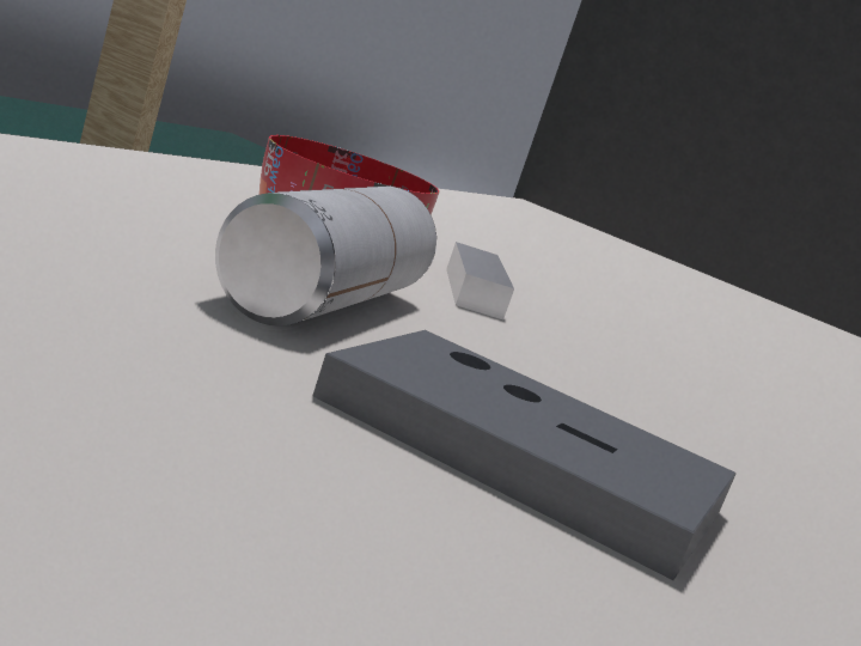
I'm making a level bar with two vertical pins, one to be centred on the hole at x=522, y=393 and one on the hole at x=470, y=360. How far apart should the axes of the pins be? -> ~3 cm
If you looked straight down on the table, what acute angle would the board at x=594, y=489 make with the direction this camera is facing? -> ~68°
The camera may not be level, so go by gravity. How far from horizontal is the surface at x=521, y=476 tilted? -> ~90°
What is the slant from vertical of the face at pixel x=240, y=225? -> ~0°
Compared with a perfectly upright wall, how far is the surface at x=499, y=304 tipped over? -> ~0°
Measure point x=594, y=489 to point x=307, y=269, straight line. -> ~15 cm
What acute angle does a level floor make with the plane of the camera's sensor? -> ~76°
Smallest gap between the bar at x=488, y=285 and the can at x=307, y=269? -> ~3 cm
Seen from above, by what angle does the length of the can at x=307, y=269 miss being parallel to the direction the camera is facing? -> ~15°
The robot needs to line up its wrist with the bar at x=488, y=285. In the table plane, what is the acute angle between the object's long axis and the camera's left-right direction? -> ~88°
